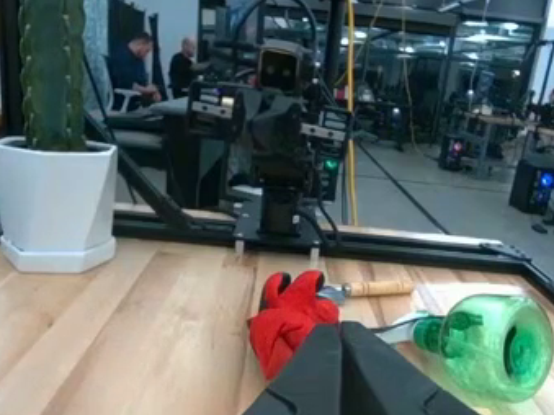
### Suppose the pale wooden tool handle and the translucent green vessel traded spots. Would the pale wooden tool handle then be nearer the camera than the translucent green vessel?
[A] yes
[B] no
A

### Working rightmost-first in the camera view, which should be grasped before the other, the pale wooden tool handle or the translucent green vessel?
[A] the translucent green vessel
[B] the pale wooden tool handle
A

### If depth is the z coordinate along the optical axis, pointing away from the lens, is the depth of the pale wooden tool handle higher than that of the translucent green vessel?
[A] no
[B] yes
B

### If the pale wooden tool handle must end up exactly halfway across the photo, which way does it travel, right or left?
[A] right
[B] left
B

